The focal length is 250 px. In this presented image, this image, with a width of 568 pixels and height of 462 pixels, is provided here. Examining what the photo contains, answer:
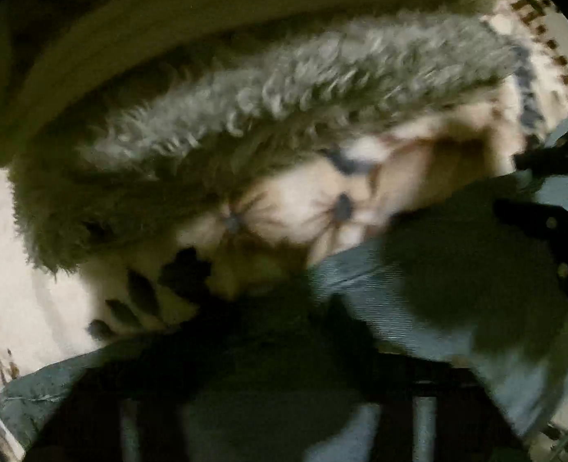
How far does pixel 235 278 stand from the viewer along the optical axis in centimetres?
12.6

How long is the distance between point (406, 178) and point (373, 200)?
2.5 centimetres

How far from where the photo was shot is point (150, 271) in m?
0.12

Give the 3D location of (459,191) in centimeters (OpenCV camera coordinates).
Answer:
(11.2, -2.5, 13.0)

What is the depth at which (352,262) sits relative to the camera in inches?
5.09

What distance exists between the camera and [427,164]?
127 mm

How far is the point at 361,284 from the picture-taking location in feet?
0.42

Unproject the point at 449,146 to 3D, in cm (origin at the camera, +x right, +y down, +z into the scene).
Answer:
(10.4, -5.3, 12.7)

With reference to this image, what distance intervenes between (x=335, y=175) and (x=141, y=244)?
0.11m

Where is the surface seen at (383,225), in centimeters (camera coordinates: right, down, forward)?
(5.4, -0.3, 12.9)

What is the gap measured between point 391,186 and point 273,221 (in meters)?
0.07

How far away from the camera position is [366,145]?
0.12 metres

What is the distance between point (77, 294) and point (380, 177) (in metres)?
0.20

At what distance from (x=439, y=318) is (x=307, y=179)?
0.12m

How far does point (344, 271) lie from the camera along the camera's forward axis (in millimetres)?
129

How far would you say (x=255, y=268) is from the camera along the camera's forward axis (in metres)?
0.13

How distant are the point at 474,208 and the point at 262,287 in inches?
5.73

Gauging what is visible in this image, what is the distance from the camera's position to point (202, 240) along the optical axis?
0.399ft
